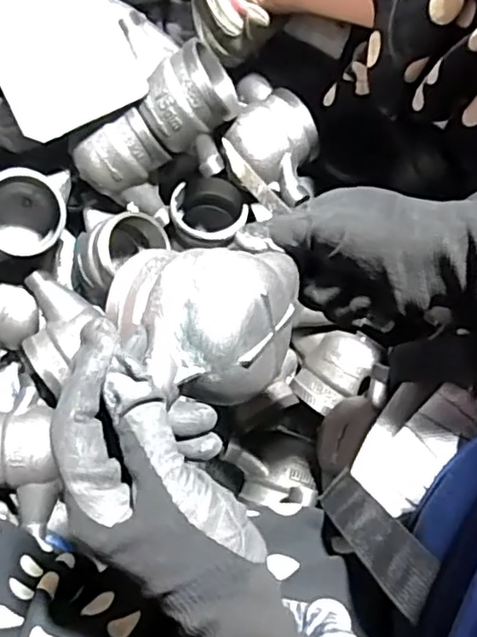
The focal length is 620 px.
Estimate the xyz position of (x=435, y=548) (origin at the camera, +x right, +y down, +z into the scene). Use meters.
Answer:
(0.099, 0.119, 0.323)

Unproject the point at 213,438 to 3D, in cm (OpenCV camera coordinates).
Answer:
(-1.4, 6.1, 31.0)

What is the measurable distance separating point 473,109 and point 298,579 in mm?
344

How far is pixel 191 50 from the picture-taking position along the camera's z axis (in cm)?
56.7

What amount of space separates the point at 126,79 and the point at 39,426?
33.8 cm

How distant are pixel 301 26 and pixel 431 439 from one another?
434 millimetres

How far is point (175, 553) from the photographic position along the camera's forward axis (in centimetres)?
24.2

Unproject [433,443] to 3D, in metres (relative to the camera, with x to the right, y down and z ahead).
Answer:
(0.136, 0.089, 0.446)

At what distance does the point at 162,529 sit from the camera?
24.5 centimetres

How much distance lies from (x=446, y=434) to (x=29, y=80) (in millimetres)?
457

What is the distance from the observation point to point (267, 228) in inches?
14.75

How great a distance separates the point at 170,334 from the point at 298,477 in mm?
314

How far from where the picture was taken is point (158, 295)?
1.027ft

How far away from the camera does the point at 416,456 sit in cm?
45.1

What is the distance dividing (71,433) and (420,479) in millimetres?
288

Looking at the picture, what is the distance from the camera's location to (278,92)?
24.09 inches

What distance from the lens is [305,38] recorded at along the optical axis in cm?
64.9

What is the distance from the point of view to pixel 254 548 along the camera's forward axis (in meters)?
0.266
